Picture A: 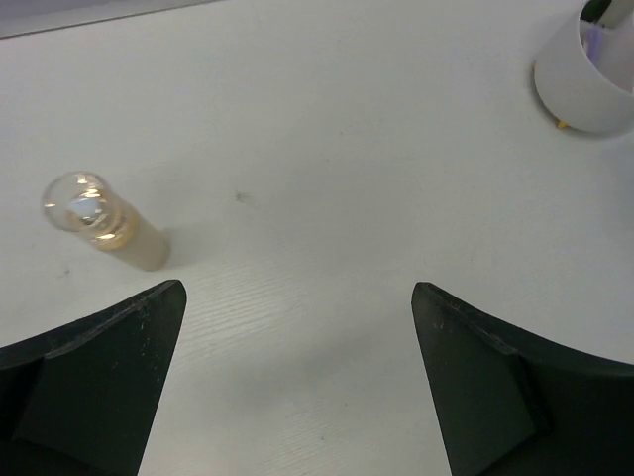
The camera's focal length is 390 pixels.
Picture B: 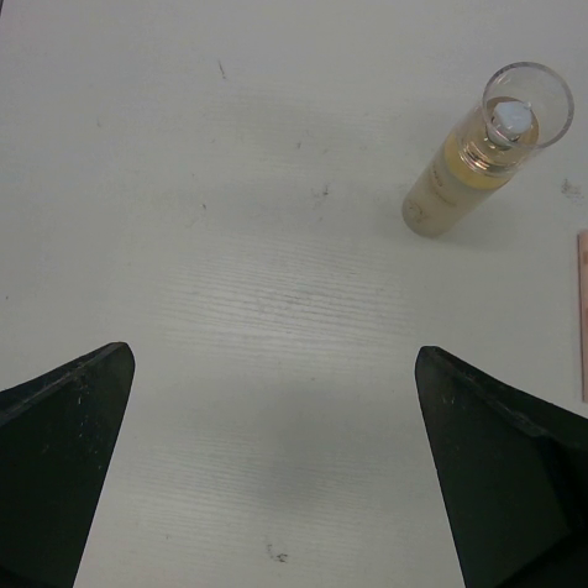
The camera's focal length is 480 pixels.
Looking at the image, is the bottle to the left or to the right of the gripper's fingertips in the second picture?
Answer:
Right
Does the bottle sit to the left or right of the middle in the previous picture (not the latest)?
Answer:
Left
